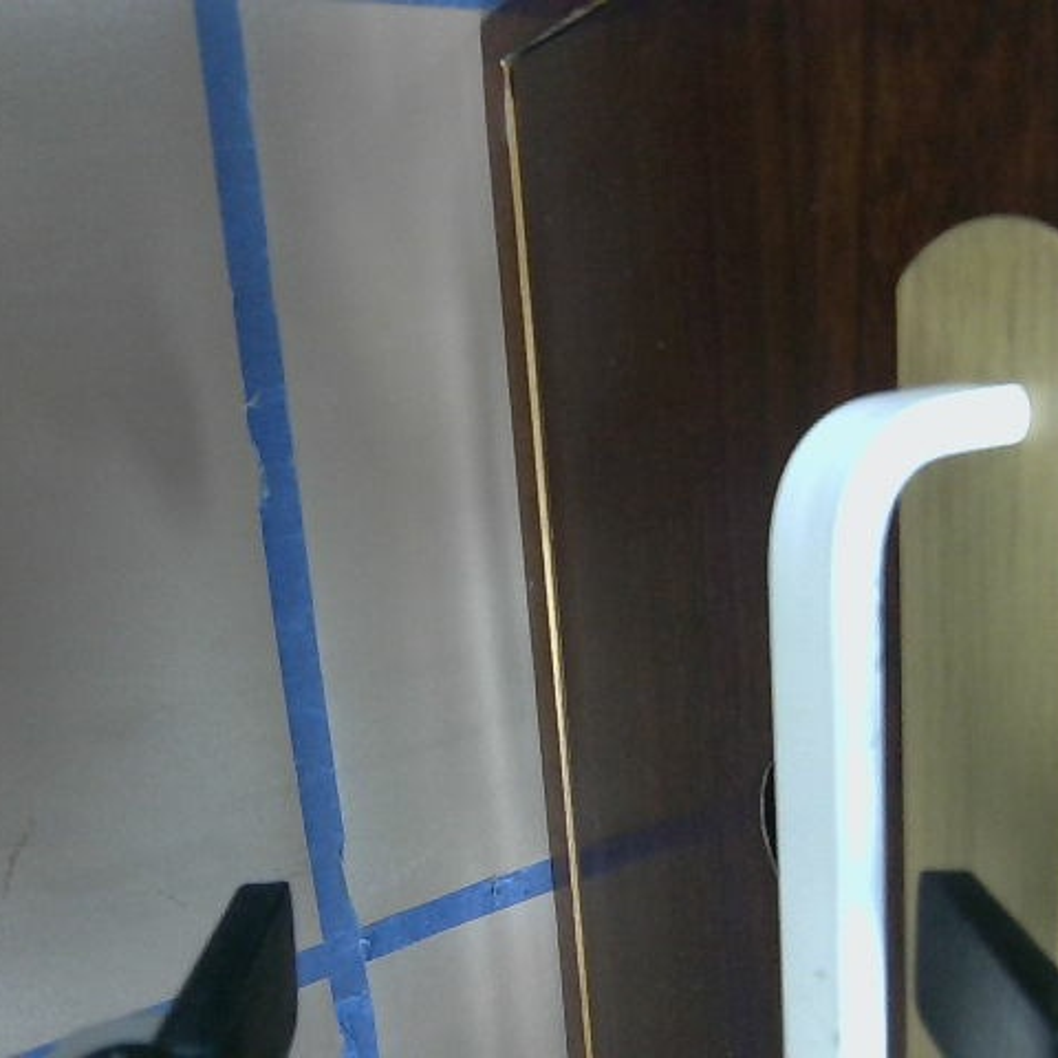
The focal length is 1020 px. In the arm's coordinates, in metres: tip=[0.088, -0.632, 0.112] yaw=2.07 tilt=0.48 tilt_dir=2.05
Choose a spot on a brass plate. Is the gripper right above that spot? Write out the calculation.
Brass plate: at (997, 574)
Spot straight below the gripper: (359, 708)
Offset right in the picture ≈ 0.037 m
Offset up in the picture ≈ 0.054 m
Picture right, in the arm's axes = (cos(yaw), sin(yaw)) = (cos(2.07), sin(2.07)) = (-0.479, 0.878)
Picture up, in the arm's axes = (-sin(yaw), cos(yaw)) = (-0.878, -0.479)
Move = offset right × picture right + offset up × picture up = 0.037 × (-0.479, 0.878) + 0.054 × (-0.878, -0.479) = (-0.065, 0.007) m
Target = tip + move = (0.088, -0.632) + (-0.065, 0.007) = (0.023, -0.625) m
Distance to move = √((-0.065)² + 0.007²) = 0.065 m
Lined up (within 0.02 m)? 0.065 ≥ 0.02, so no
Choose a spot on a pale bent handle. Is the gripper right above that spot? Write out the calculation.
Pale bent handle: at (834, 728)
Spot straight below the gripper: (359, 708)
Offset right in the picture ≈ 0.009 m
Offset up in the picture ≈ 0.037 m
Picture right, in the arm's axes = (cos(yaw), sin(yaw)) = (cos(2.07), sin(2.07)) = (-0.479, 0.878)
Picture up, in the arm's axes = (-sin(yaw), cos(yaw)) = (-0.878, -0.479)
Move = offset right × picture right + offset up × picture up = 0.009 × (-0.479, 0.878) + 0.037 × (-0.878, -0.479) = (-0.037, -0.010) m
Target = tip + move = (0.088, -0.632) + (-0.037, -0.010) = (0.051, -0.642) m
Distance to move = √((-0.037)² + (-0.010)²) = 0.038 m
Lined up (within 0.02 m)? 0.038 ≥ 0.02, so no
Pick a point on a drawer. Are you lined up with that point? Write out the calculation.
Drawer: at (693, 441)
Spot straight below the gripper: (359, 708)
Offset right in the picture ≈ 0.045 m
Offset up in the picture ≈ 0.070 m
Picture right, in the arm's axes = (cos(yaw), sin(yaw)) = (cos(2.07), sin(2.07)) = (-0.479, 0.878)
Picture up, in the arm's axes = (-sin(yaw), cos(yaw)) = (-0.878, -0.479)
Move = offset right × picture right + offset up × picture up = 0.045 × (-0.479, 0.878) + 0.070 × (-0.878, -0.479) = (-0.083, 0.006) m
Target = tip + move = (0.088, -0.632) + (-0.083, 0.006) = (0.005, -0.626) m
Distance to move = √((-0.083)² + 0.006²) = 0.083 m
Lined up (within 0.02 m)? 0.083 ≥ 0.02, so no
